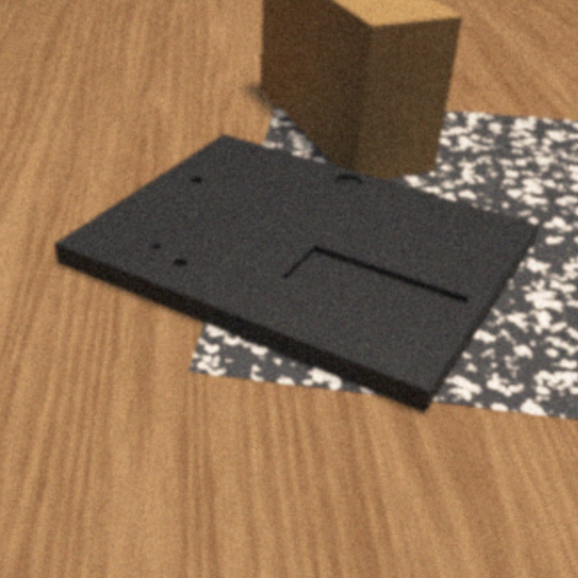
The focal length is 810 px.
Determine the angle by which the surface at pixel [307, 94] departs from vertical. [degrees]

0 deg.

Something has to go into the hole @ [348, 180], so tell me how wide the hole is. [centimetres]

1.6 centimeters.

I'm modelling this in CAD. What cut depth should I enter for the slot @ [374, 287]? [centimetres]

0.4 centimeters.

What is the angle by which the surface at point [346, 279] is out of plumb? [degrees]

90 deg.

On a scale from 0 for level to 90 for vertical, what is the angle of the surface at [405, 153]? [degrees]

90 deg.

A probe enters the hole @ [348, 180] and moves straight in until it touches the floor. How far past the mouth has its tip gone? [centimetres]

0.4 centimeters.

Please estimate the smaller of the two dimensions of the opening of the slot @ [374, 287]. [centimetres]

3.5 centimeters.

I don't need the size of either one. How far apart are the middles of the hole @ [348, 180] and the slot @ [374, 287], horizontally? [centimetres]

10.8 centimeters.

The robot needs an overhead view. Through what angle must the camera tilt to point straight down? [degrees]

55 deg.

